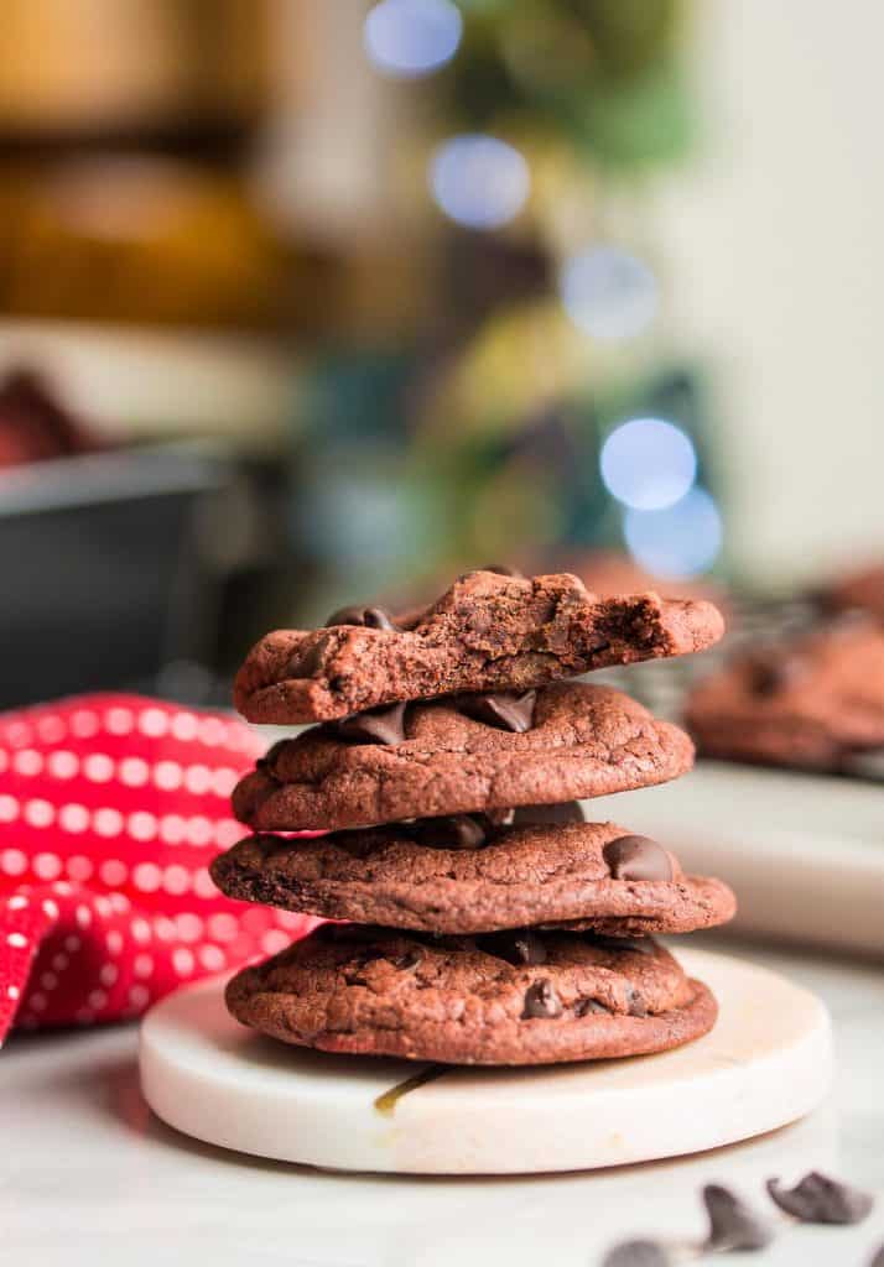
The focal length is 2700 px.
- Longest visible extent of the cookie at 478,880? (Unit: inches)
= 3.0
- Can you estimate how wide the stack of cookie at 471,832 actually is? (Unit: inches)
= 2.9
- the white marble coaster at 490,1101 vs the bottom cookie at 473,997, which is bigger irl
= white marble coaster
